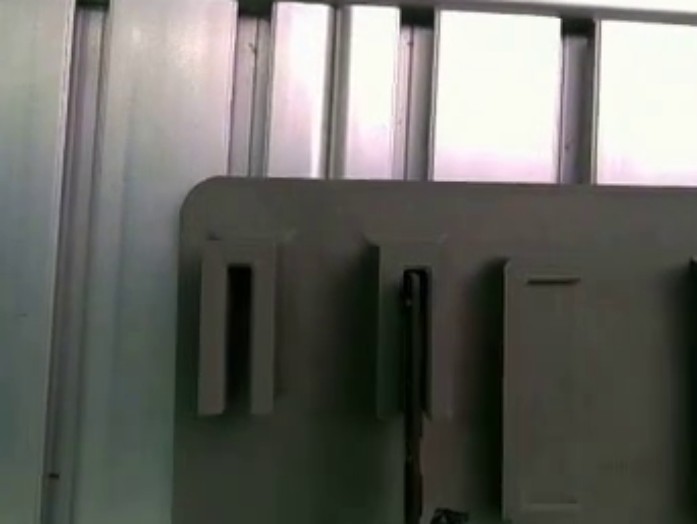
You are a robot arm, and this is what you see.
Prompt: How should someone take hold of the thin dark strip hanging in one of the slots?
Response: Pinch it gently and lift slowly.

Prompt: what is distance of the spot at pixel (70, 182) to the camera
(Unit: inches) Number only.
Response: 7.5

Prompt: What distance is there between the point near (412, 368) and the spot at pixel (70, 182), in inches? Number only.
Response: 3.6

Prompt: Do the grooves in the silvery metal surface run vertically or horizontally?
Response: Vertically

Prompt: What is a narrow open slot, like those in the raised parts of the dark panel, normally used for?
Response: It is normally used to let something slide in or hang in place.

Prompt: How far away does the point near (412, 368) sit from the point where this was shot, in inches? Number only.
Response: 7.0

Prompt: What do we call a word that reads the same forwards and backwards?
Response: It is called a palindrome.

Prompt: Depth reading at the spot at pixel (263, 410), in inches? Number only.
Response: 6.8

